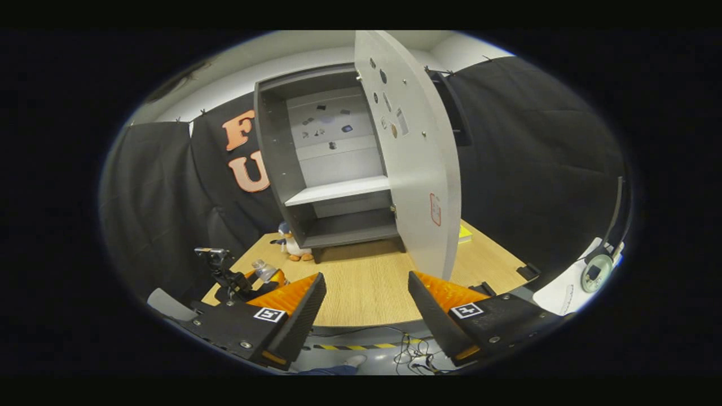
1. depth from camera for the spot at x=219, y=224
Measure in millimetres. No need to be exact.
1076
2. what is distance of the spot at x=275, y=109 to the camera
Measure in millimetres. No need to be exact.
596
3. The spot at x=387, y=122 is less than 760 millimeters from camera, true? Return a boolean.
true
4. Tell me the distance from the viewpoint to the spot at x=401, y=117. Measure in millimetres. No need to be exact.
248
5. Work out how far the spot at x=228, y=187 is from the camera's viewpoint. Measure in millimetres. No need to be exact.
1085
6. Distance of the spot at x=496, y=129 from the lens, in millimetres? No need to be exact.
842
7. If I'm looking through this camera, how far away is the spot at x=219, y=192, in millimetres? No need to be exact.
1054
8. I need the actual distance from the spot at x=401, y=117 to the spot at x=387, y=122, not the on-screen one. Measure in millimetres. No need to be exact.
118
